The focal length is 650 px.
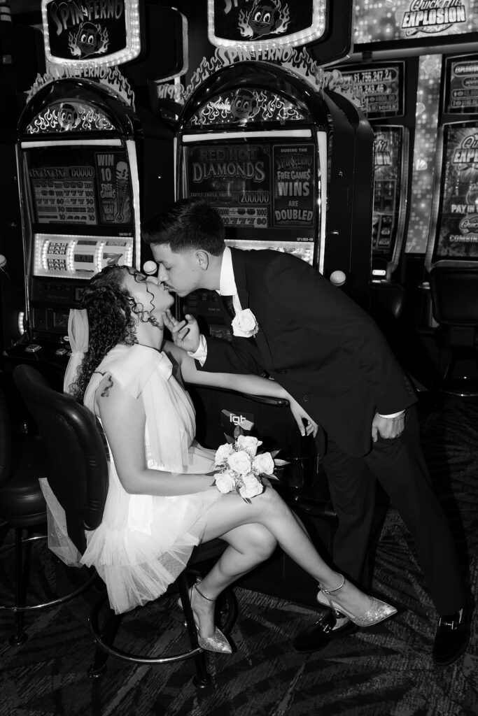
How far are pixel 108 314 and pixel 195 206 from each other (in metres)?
0.48

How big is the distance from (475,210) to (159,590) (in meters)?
5.05

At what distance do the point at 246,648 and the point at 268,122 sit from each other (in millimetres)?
2424

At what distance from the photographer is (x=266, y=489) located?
2217mm

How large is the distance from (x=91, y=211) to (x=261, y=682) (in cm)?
269

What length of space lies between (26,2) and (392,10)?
369 cm

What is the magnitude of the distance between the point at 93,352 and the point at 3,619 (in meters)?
1.29

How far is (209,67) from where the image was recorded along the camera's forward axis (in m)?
3.51

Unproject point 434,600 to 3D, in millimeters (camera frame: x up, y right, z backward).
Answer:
(-899, 726, -2395)

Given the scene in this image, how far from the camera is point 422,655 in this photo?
2432mm

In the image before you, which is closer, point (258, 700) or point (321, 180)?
point (258, 700)

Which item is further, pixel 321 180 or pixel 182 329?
pixel 321 180

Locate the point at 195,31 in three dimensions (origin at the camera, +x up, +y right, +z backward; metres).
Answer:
(2.11, -0.28, -4.17)

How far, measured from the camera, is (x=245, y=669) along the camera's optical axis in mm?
2385

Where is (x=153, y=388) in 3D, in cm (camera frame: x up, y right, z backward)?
(-10, -29, -216)

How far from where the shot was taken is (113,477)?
2201 millimetres

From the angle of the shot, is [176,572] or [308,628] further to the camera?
[308,628]

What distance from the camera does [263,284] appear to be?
2180 millimetres

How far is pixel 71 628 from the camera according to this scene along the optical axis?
8.59 feet

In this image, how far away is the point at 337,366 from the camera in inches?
88.3

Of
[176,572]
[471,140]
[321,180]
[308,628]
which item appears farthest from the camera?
[471,140]

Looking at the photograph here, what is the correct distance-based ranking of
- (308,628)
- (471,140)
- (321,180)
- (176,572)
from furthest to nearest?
(471,140) → (321,180) → (308,628) → (176,572)

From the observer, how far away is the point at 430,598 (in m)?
2.79
